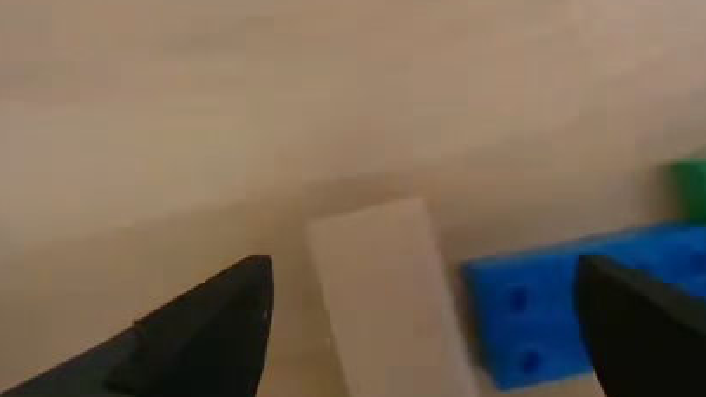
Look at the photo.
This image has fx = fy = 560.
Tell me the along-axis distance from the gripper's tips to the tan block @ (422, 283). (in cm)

approximately 2.5 centimetres

